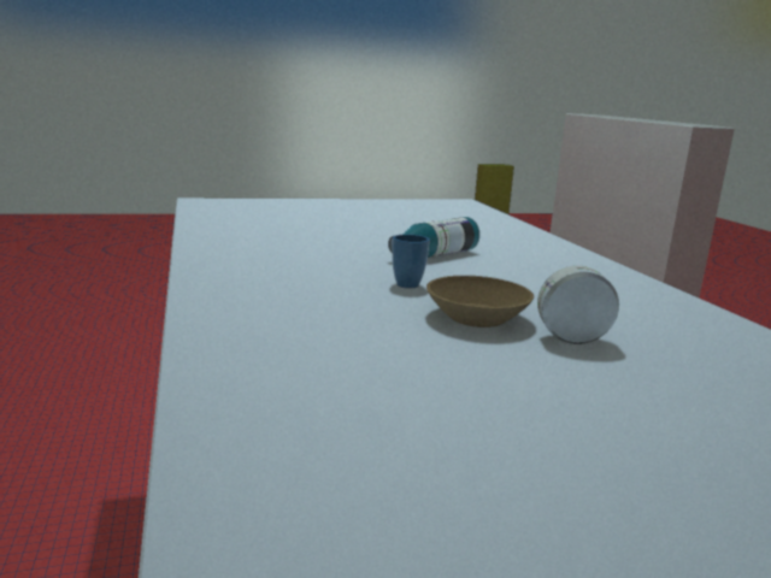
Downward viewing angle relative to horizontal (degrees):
17 degrees
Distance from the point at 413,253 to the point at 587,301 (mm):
253 mm
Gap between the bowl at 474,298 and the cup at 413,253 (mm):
58 mm
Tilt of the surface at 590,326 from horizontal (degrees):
90 degrees
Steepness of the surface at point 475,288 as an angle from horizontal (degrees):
49 degrees
